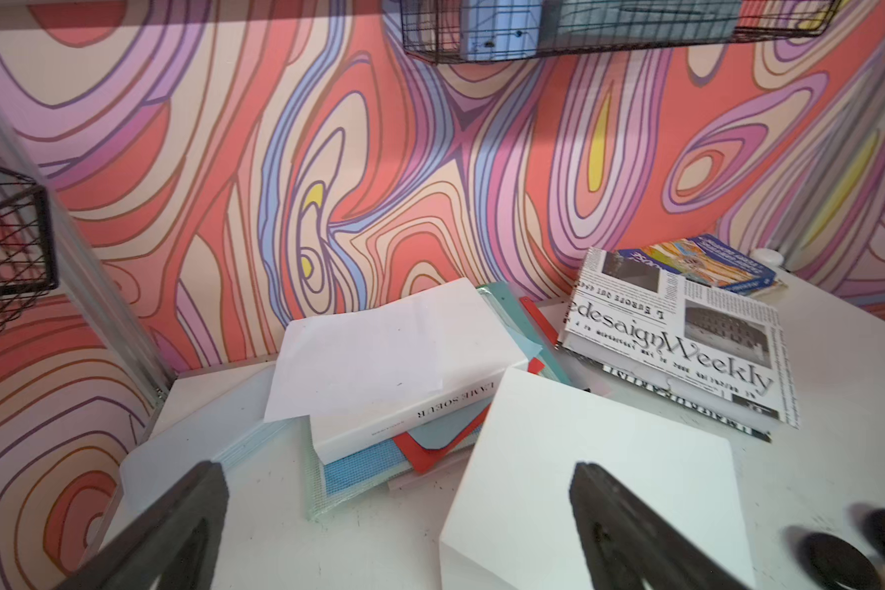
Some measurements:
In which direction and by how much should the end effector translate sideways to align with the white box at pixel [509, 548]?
right 60 millimetres

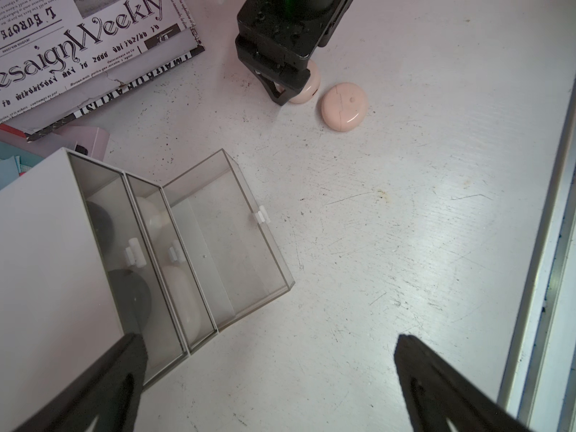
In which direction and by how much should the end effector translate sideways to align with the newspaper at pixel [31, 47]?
left 284 millimetres

